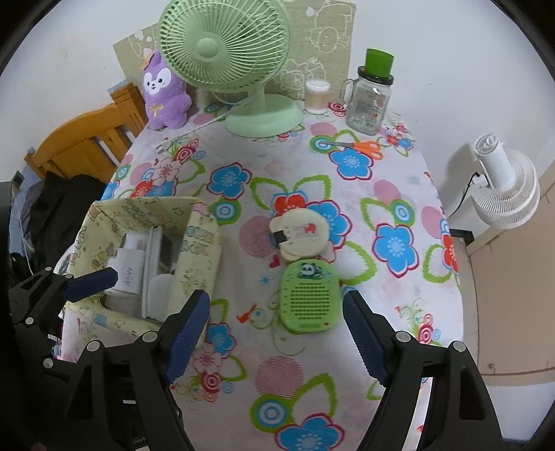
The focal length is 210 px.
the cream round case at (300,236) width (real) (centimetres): 8
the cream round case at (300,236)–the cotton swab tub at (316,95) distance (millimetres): 326
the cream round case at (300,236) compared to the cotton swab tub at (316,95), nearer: cream round case
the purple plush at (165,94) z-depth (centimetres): 36
